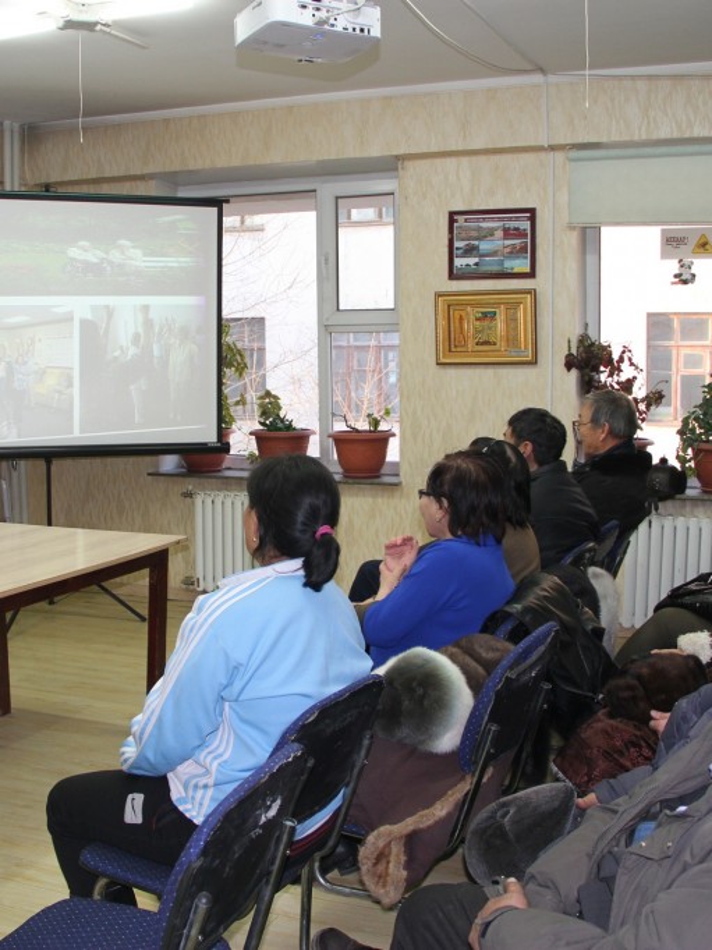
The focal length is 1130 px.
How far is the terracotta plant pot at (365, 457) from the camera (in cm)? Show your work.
Endpoints: (329, 435), (394, 435)
Real size ≈ 34.9 cm
Apparent size = 394 - 329 = 65 px
Depth = focal length × real size / apparent size = 1130 × 34.9 / 65 = 606.7 cm
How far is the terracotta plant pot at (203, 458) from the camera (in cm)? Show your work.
Endpoints: (181, 462), (231, 433)
Real size ≈ 33.0 cm
Apparent size = √((231 - 181)² + (462 - 433)²) = 58 px
Depth = focal length × real size / apparent size = 1130 × 33.0 / 58 = 642.9 cm
